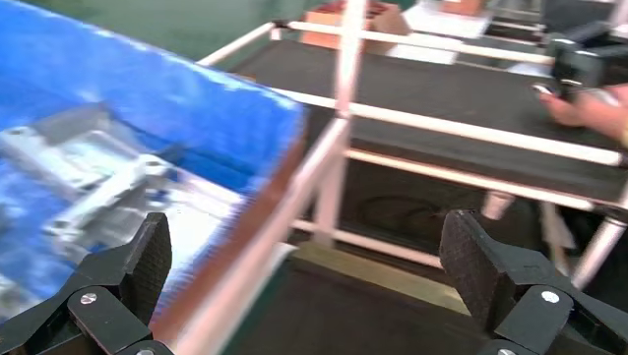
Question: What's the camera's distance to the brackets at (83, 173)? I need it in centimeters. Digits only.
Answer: 33.1

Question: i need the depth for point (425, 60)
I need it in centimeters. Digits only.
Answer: 168.4

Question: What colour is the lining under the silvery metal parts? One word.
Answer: Blue

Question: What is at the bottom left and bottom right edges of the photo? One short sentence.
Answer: They are the black fingers of a gripper.

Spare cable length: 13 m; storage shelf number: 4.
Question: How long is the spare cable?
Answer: It's 13 m long.

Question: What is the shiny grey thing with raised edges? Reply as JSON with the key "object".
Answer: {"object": "metal part"}

